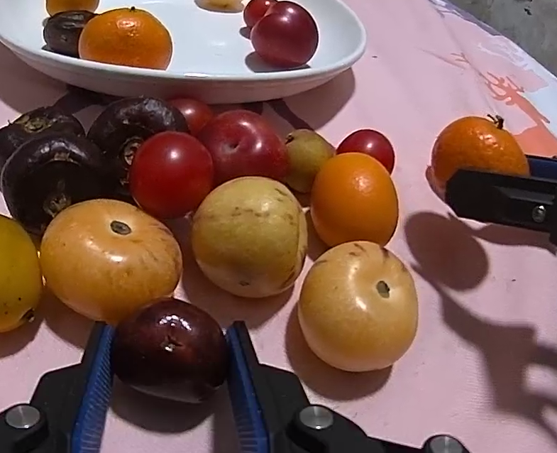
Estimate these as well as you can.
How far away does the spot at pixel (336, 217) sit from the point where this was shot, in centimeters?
16 cm.
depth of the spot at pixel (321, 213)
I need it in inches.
7 in.
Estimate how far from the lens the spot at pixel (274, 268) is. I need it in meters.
0.13 m.
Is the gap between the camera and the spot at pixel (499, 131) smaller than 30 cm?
Yes.
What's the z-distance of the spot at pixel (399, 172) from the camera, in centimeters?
23 cm.
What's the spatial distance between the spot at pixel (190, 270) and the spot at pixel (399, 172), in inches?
5 in.
